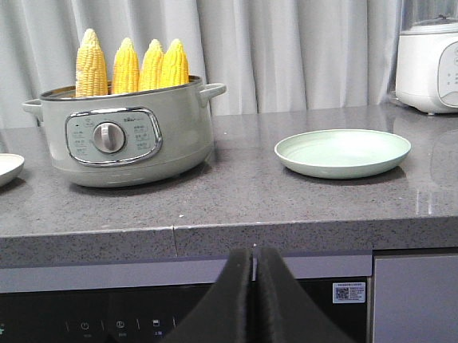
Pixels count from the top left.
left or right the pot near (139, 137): Left.
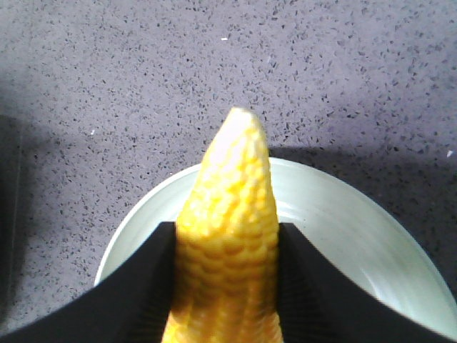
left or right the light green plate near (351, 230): Right.
